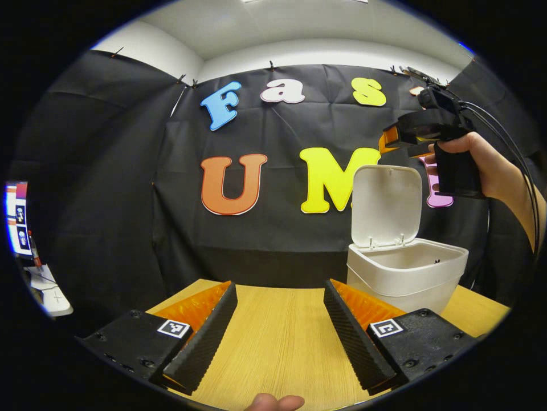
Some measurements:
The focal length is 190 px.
**Estimate how far from the lens the surface at [232, 328] is. A rough figure will do. Don't use digits.**
Thirty-six centimetres

**Estimate how far from the lens the surface at [283, 269] is. A rough figure will do. Don't use digits.**
Sixty-five centimetres

**Estimate how far from the lens the surface at [197, 260] is. A rough figure will do. Don't use digits.**
Seventy-three centimetres

**Estimate how far from the lens the surface at [193, 103] is. A rough figure will do. Don't use digits.**
Eighty-three centimetres

**Estimate how far from the lens the surface at [163, 135] is. A rough figure will do. Don't use digits.**
Seventy-eight centimetres

**Estimate how far from the lens the surface at [278, 189] is. A rough figure will do. Don't use digits.**
Seventy-one centimetres

**Based on this photo, what's the distance between the surface at [163, 135] and the surface at [193, 103]? A rough figure will do. Don't use digits.**
Twenty-eight centimetres

